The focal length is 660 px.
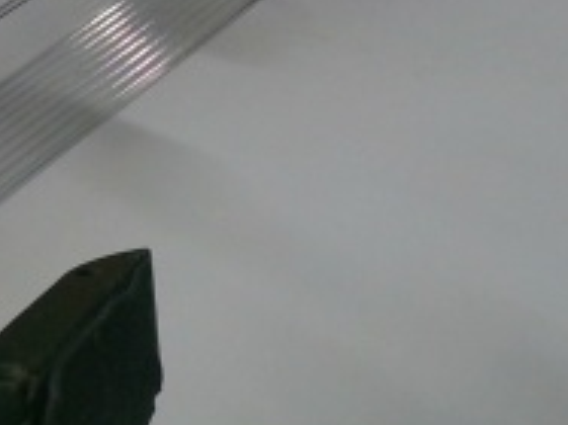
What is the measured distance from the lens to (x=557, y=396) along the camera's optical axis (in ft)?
0.618

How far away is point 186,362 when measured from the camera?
234mm

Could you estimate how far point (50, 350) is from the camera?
0.071 m

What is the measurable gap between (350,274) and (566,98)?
123 millimetres

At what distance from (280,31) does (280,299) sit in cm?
17.6

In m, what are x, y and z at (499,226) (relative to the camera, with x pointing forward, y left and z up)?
(0.236, -0.080, -0.005)

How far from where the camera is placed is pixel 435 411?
19.7cm

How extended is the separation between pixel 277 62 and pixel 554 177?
158 mm

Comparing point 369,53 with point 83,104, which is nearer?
point 369,53

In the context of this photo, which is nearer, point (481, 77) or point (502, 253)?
point (502, 253)

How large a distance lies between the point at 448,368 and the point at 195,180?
14.5cm

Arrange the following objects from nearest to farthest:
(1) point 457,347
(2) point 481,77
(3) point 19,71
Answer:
(1) point 457,347 → (2) point 481,77 → (3) point 19,71

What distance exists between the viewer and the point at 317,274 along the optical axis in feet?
0.804

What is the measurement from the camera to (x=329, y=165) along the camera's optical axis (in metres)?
0.283

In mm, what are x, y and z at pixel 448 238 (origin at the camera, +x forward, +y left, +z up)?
(239, -61, -10)

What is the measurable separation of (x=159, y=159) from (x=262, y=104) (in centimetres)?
5.6

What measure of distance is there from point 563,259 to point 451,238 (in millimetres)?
40

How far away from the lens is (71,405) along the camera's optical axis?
0.071 m

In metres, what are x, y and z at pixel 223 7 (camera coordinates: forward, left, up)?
(0.393, 0.034, 0.118)

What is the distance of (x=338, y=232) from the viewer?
0.840 ft

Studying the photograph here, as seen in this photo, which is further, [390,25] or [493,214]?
[390,25]

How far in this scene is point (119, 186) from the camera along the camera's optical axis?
0.310 meters

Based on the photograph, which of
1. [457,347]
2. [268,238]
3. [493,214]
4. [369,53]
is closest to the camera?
[457,347]
